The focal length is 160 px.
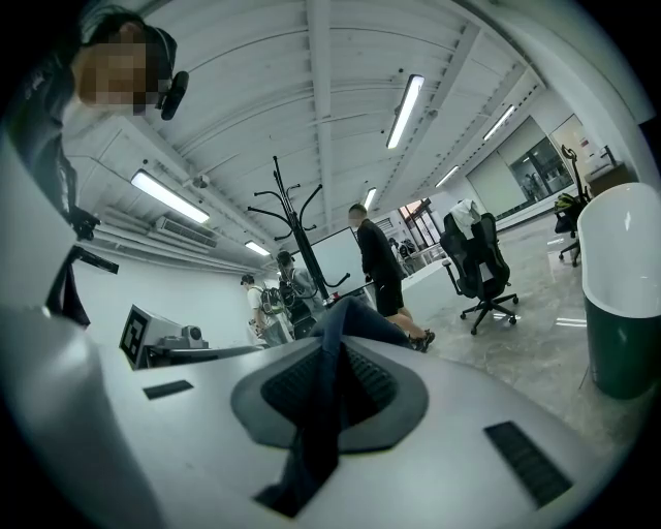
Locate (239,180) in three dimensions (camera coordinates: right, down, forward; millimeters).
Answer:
(-1390, -1218, 2019)

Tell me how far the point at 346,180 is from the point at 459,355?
3.52 meters

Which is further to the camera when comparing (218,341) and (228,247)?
(228,247)

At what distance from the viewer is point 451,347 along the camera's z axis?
1.16 metres

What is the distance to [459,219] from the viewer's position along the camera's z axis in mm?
1048

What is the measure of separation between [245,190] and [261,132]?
1060mm

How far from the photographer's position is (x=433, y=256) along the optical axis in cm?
458.9

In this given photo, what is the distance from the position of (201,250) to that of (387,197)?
5.07 m

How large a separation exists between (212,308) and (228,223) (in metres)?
1.89

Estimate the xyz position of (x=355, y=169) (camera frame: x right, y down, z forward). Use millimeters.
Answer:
(522, -1899, 2984)

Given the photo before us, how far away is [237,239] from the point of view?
11.507 ft

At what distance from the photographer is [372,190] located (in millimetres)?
3400

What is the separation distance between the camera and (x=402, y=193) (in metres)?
4.55

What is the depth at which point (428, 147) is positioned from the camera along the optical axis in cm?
276.2

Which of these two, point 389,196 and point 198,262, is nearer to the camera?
point 198,262

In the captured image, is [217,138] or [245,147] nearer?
[217,138]

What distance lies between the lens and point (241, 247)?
3859 mm
